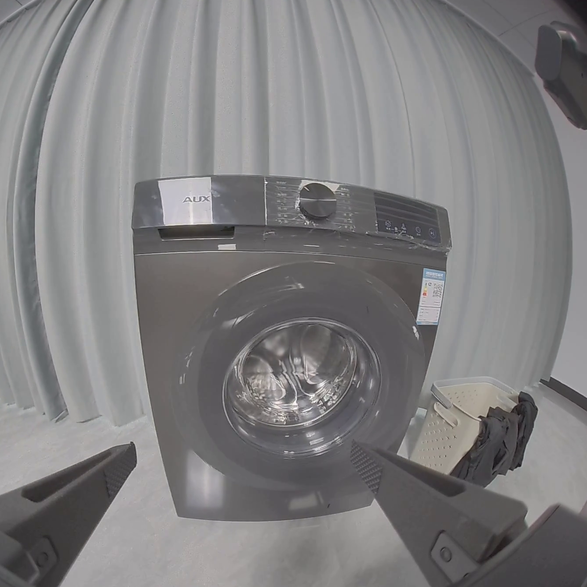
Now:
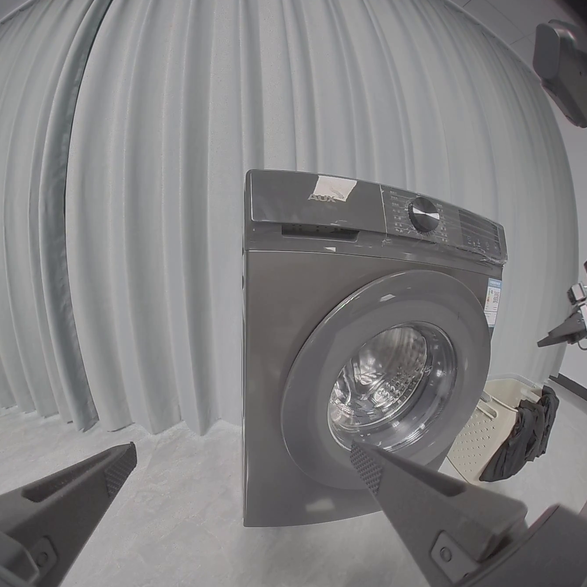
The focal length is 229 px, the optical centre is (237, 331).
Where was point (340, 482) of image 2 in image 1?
[253, 481]
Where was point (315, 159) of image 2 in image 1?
[266, 159]
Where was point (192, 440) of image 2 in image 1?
[150, 433]
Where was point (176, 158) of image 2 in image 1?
[127, 167]
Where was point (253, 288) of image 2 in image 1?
[140, 287]
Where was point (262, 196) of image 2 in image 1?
[142, 205]
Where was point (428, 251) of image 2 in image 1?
[329, 241]
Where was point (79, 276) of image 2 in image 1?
[47, 278]
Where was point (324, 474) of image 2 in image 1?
[232, 470]
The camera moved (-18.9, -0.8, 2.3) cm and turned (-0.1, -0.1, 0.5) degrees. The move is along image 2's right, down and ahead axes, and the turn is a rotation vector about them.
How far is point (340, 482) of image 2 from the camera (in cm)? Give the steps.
In image 1: (253, 481)
Lens distortion: too large to triangulate
Depth ≈ 42.3 cm
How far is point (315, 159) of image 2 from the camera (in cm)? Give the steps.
In image 1: (266, 159)
Lens distortion: too large to triangulate
Depth ≈ 67.5 cm
